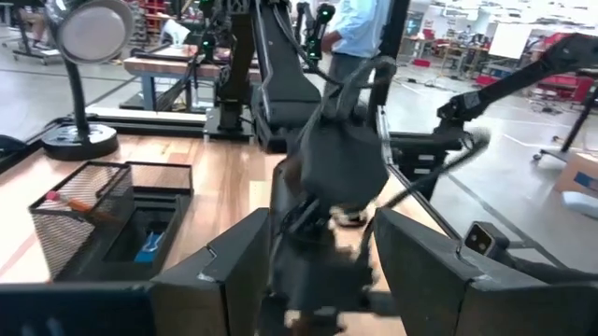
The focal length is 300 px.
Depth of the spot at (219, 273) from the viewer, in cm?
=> About 6.0 cm from the camera.
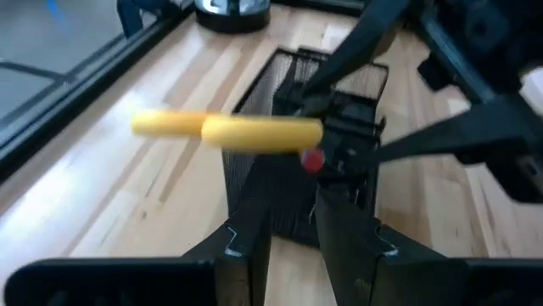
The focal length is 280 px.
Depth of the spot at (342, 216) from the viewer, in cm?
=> About 8.0 cm from the camera.
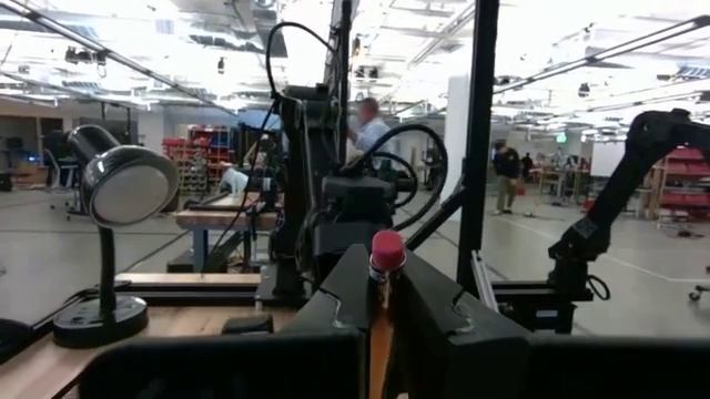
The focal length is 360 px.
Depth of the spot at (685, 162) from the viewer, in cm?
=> About 491.8 cm from the camera.
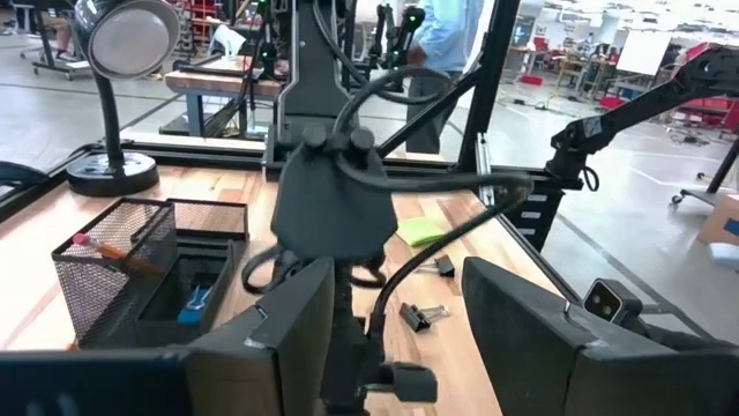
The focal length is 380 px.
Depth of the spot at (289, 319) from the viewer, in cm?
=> About 6.7 cm from the camera.
